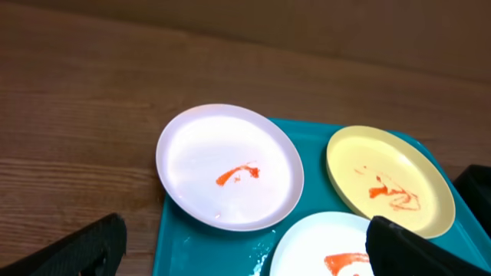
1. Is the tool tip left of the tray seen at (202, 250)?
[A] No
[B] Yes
A
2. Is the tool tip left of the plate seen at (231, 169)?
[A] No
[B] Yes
A
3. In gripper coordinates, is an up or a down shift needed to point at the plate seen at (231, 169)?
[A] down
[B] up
A
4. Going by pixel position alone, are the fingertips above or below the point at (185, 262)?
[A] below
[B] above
B
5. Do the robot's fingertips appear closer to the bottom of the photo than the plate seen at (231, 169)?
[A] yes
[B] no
A
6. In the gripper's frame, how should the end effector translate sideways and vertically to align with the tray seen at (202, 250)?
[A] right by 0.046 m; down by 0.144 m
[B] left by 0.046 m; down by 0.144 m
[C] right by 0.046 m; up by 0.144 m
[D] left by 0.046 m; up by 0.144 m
B
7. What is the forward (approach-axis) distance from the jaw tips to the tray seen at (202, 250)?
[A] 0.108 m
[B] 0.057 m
A
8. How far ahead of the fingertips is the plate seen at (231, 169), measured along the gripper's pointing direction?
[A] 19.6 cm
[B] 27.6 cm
A
